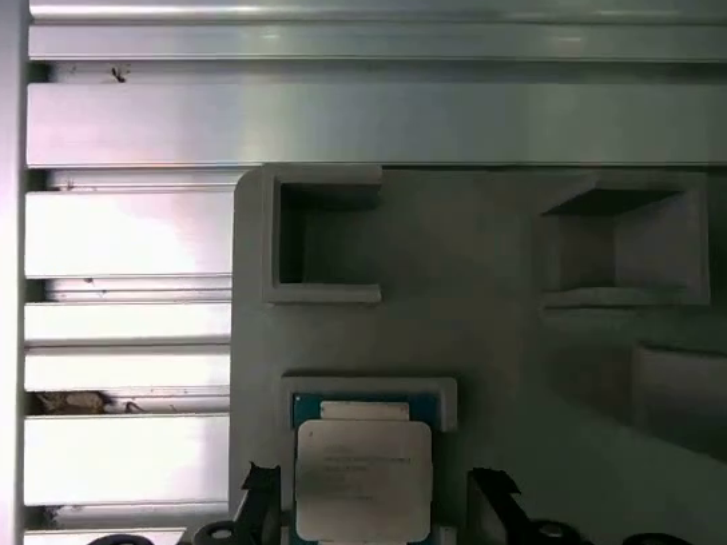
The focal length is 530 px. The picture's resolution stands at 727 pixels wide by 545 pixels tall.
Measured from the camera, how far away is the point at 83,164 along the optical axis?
7.30 inches

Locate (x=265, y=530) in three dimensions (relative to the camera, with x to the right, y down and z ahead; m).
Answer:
(-0.022, 0.058, 0.116)

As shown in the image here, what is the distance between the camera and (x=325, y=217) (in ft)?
0.608

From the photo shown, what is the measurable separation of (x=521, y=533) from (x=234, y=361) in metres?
0.105

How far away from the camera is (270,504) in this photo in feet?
0.409

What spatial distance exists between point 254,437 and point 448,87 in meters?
0.143

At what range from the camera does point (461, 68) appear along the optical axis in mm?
199

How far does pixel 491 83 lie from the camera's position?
19.9 cm

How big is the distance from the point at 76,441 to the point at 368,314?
11.1cm

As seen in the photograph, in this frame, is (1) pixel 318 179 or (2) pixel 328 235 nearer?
(1) pixel 318 179

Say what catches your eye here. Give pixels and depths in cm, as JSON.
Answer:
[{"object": "grey fixture tray", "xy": [479, 343], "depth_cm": 18.5}, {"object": "cpu", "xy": [361, 484], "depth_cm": 16.5}]

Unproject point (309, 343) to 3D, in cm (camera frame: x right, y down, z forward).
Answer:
(-1.9, 2.5, 18.1)

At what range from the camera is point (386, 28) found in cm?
19.7

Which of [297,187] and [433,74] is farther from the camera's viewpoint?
[433,74]

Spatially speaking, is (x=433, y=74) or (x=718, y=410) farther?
(x=433, y=74)

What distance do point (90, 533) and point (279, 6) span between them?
0.200 metres

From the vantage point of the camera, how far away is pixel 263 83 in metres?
0.192

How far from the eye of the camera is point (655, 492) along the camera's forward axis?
0.614 ft
